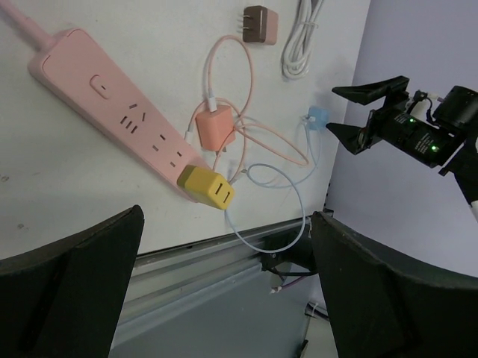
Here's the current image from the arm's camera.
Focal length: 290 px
When adding a border on one side to centre the pink power strip, which side gets the border, left or right?

left

In top-left-origin pixel coordinates, is the y of the pink power strip minus the y of the yellow plug positive or negative?

negative

If I stand where the camera is, which way do I move my hand to go from the yellow plug to the pink power strip, right or left?

left

